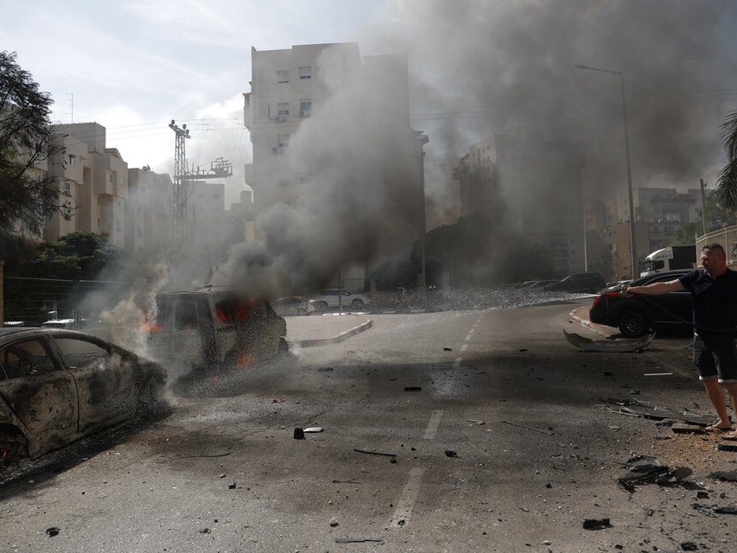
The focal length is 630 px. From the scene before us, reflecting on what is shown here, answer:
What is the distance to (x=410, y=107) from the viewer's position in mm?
19325

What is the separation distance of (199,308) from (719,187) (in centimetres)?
1051

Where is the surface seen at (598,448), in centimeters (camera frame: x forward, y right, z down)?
(491, 179, 134)

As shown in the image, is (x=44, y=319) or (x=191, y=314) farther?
(x=44, y=319)

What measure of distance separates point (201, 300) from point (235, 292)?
4.53ft

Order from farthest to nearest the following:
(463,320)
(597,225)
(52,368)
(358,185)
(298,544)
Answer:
(597,225) → (463,320) → (358,185) → (52,368) → (298,544)

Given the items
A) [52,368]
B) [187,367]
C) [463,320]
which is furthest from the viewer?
[463,320]

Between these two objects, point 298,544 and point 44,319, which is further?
point 44,319

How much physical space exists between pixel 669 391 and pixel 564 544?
4.77 m

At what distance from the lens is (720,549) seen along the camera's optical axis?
307 centimetres

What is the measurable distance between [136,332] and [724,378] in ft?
25.1

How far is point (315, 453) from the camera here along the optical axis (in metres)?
5.06

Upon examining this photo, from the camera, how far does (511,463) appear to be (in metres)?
4.58

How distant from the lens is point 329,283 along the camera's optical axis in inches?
640

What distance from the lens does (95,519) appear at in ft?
12.3

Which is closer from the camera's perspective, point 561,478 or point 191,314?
point 561,478

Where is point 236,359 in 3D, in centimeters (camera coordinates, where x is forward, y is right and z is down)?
(970, -206, 128)

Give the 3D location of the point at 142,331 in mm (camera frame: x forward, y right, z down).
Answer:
(9181, -3330, 810)

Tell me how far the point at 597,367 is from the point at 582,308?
539 inches

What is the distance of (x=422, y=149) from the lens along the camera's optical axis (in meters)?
20.3

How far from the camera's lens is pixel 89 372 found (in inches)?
232

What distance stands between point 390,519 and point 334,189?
13.4 metres

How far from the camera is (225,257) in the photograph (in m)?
13.3
